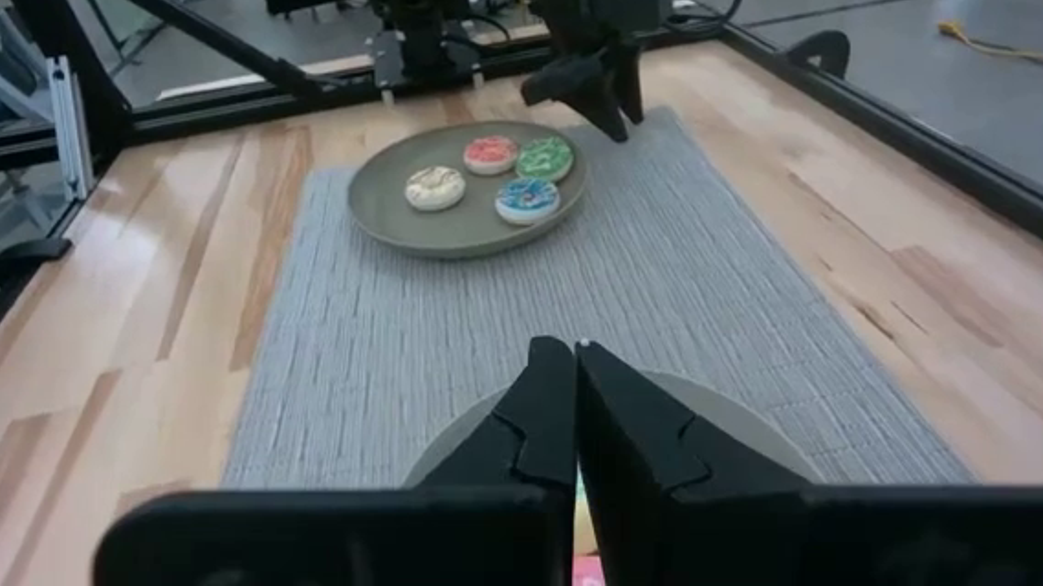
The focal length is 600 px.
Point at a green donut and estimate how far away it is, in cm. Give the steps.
Pixel: (547, 156)
Endpoints: (517, 159), (572, 159)
Size in pixels = 572 - 517 = 55 px
Real size ≈ 4.7 cm
Distance = focal length * real size / size in pixels = 600 * 4.7 / 55 = 51.3 cm
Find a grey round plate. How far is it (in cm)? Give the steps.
Pixel: (462, 231)
Endpoints: (351, 206), (585, 175)
Size in pixels = sqrt((585 - 351)^2 + (206 - 175)^2) = 236 px
Real size ≈ 19.5 cm
Distance = focal length * real size / size in pixels = 600 * 19.5 / 236 = 49.6 cm
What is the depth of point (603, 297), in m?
0.392
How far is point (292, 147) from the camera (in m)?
0.620
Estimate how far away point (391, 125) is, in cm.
63.6
